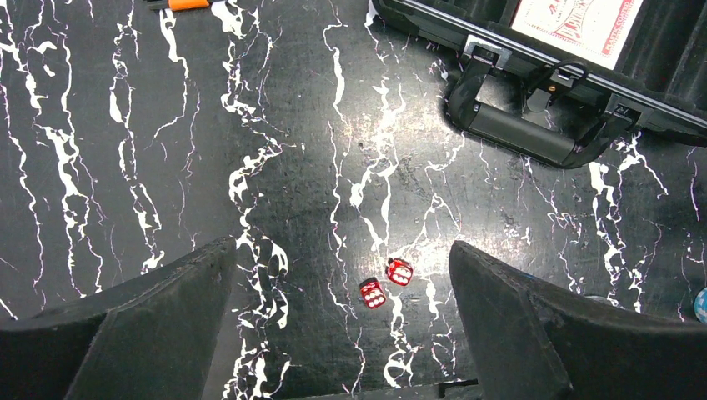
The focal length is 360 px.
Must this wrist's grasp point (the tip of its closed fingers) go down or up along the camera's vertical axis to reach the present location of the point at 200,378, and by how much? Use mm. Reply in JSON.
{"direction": "down", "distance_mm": 38}

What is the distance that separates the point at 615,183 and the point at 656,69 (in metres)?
0.10

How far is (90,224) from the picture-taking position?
12.64 inches

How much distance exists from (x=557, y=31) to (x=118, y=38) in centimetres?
36.8

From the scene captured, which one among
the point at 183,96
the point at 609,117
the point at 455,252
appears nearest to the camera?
the point at 455,252

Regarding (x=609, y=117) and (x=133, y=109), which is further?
(x=133, y=109)

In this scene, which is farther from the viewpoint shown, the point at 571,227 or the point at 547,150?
the point at 571,227

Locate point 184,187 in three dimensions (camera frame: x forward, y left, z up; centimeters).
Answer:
(32.0, 14.5, 1.4)

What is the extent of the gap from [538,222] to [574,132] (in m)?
0.09

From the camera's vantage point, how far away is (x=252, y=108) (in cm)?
31.6

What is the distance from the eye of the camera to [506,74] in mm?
318

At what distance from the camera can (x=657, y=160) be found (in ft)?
1.06

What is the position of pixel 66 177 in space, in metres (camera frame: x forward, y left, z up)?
(0.318, 0.250, 0.024)

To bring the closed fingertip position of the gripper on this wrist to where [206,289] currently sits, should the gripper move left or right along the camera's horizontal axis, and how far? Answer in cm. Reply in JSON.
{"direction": "left", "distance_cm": 4.4}

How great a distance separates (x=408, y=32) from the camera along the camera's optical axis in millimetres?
305

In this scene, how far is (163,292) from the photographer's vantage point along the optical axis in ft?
0.30

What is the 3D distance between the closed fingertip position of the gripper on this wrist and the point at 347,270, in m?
0.18

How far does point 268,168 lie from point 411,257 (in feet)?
0.50

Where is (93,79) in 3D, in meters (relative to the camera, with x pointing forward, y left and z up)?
(0.312, 0.222, 0.109)

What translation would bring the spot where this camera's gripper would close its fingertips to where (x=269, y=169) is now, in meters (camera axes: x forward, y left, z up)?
(0.171, 0.066, 0.048)

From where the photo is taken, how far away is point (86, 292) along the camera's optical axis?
0.33 m

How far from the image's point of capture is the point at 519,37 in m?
0.27

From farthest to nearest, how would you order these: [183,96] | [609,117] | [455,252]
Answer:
[183,96] > [609,117] > [455,252]

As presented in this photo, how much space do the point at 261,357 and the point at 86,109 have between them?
0.27m

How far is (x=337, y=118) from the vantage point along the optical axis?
1.043 ft

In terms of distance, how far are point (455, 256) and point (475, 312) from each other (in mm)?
27

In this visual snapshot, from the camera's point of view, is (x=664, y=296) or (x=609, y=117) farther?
(x=664, y=296)
